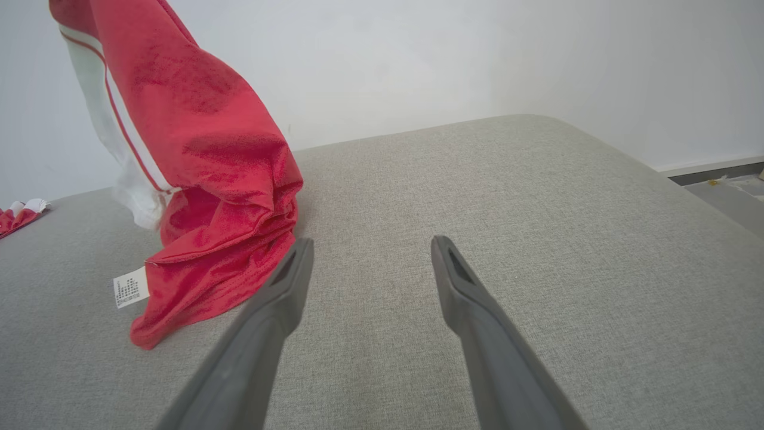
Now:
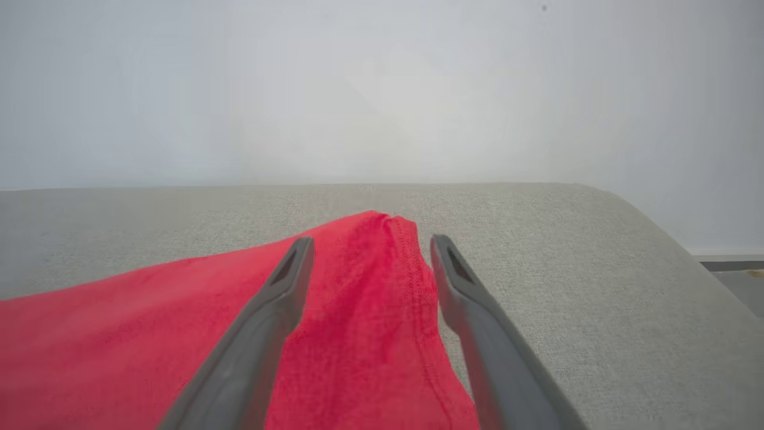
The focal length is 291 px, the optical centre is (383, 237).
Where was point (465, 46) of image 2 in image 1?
[408, 23]
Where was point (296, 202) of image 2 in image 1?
[295, 154]
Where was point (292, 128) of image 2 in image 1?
[284, 113]
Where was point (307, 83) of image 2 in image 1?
[290, 73]
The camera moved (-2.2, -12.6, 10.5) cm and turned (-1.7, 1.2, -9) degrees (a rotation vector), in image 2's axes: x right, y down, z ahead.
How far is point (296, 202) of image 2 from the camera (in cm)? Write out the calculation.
Match in image 1: (295, 154)
Lens distortion: small
Corrected for the turn = (295, 154) rotated by (1.7, -1.2, 9) degrees = (302, 131)
Parallax in y = 131 - 202 = -71 px
Pixels from centre = 131 - 237 = -106 px
Depth = (focal length * move down - pixels from centre * move ahead) / parallax = (291 * (-12.6) - (-106) * 10.5) / (-71) = (-3666.6 - (-1113)) / (-71) = -2553.6 / (-71) = 36.0 cm
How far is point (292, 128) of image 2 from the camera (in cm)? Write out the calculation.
Match in image 1: (284, 113)
Lens distortion: small
Corrected for the turn = (284, 113) rotated by (1.7, -1.2, 9) degrees = (298, 87)
Parallax in y = 87 - 128 = -41 px
Pixels from centre = 87 - 237 = -150 px
Depth = (focal length * move down - pixels from centre * move ahead) / parallax = (291 * (-12.6) - (-150) * 10.5) / (-41) = (-3666.6 - (-1575)) / (-41) = -2091.6 / (-41) = 51.0 cm
